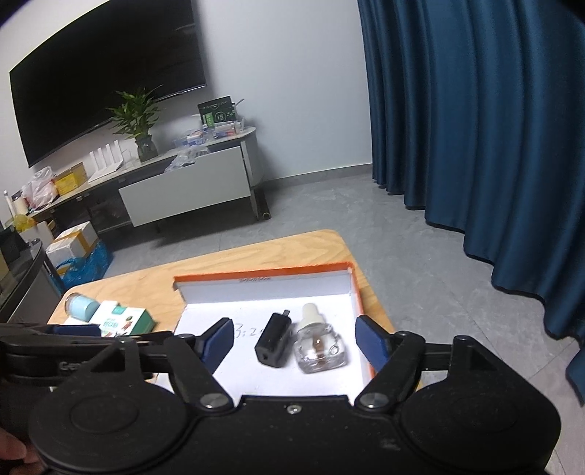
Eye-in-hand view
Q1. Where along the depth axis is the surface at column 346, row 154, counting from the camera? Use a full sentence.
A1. The surface at column 346, row 154 lies at roughly 162.5 cm from the camera.

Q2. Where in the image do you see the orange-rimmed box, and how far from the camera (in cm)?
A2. column 263, row 280, 32.0 cm

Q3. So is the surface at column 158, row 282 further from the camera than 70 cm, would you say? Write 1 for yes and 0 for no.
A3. 0

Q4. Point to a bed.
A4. I don't see a bed.

